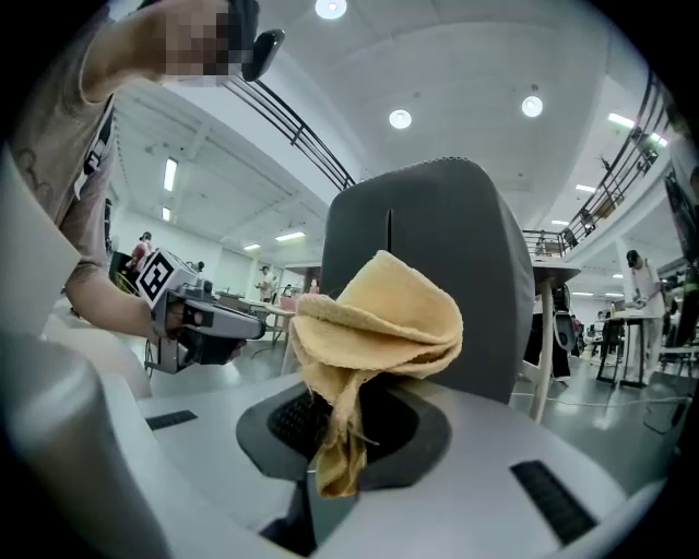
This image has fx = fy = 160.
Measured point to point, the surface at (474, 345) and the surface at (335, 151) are four hundred eighty-six centimetres apart.
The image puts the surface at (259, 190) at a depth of two hundred eighty-two centimetres.
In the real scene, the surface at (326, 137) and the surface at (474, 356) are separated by four hundred seventy-three centimetres, point to point.
